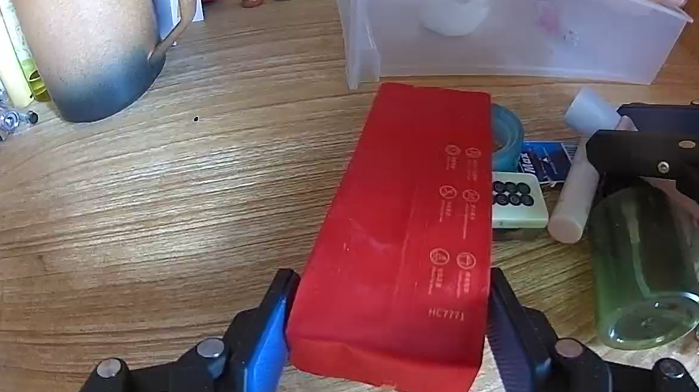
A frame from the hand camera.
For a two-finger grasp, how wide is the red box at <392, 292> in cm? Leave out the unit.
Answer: 5.3
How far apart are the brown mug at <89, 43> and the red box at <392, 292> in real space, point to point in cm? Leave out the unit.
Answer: 19.2
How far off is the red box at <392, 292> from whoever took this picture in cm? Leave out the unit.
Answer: 9.9
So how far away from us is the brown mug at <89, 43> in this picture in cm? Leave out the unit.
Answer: 13.4
